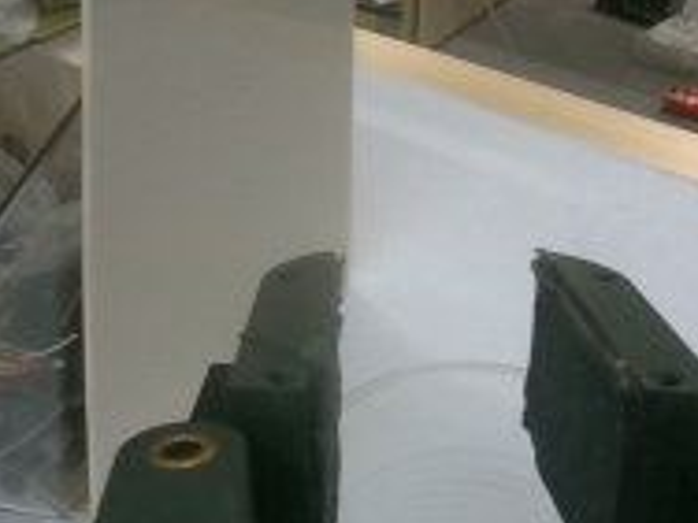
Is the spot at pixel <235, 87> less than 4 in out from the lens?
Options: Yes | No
No
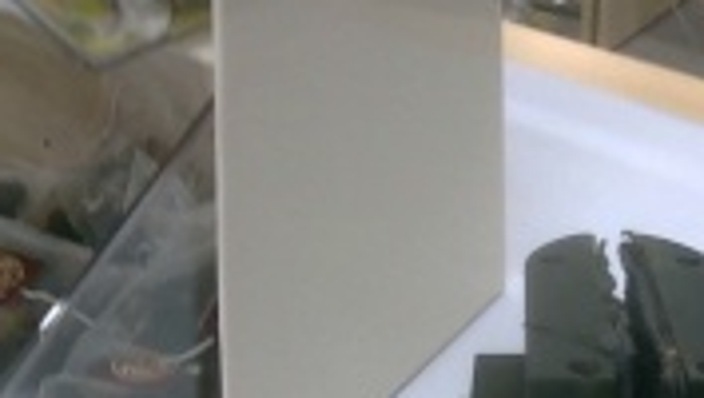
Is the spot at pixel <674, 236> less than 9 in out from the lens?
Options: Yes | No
No
